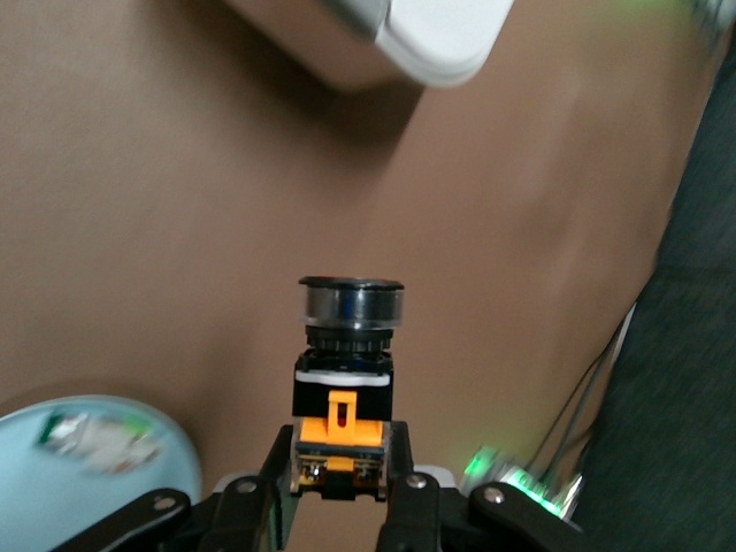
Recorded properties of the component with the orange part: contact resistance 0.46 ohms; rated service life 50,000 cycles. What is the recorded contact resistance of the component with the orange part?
0.46 ohms

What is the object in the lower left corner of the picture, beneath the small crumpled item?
A light blue round plate or lid

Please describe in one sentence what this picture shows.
A black gripper holds a push-button switch with an orange part above a brown surface, with a light blue round object at the lower left, a white object at the top and a dark fabric-like surface at the right.

Which is nearer to us in this shot, the switch at (344, 392) or the spot at pixel (692, 403)? Use a full sentence.
Of the switch at (344, 392) and the spot at pixel (692, 403), the camera is closer to the switch at (344, 392).

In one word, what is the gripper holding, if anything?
Switch

